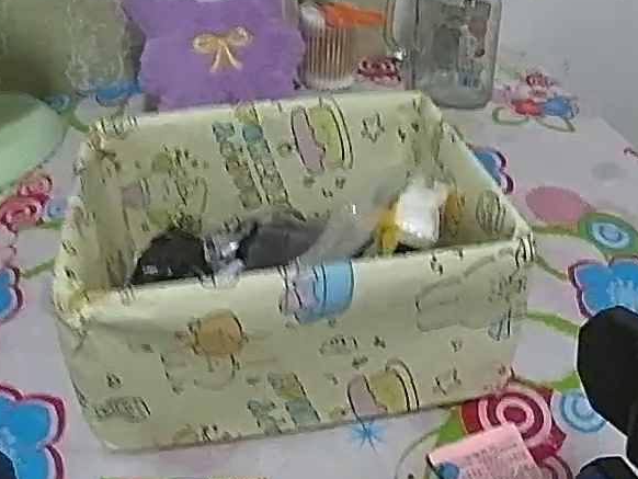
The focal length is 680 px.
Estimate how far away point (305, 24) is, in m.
0.591
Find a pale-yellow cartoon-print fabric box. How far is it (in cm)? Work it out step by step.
Location: (266, 352)
Edges: (54, 290), (532, 241)
Apparent size = sqrt((532 - 54)**2 + (290 - 241)**2) = 481 px
Actual size ~ 19.3 cm
Distance = focal length * actual size / apparent size = 680 * 19.3 / 481 = 27.3 cm
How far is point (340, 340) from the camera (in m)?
0.273
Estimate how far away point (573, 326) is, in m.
0.365
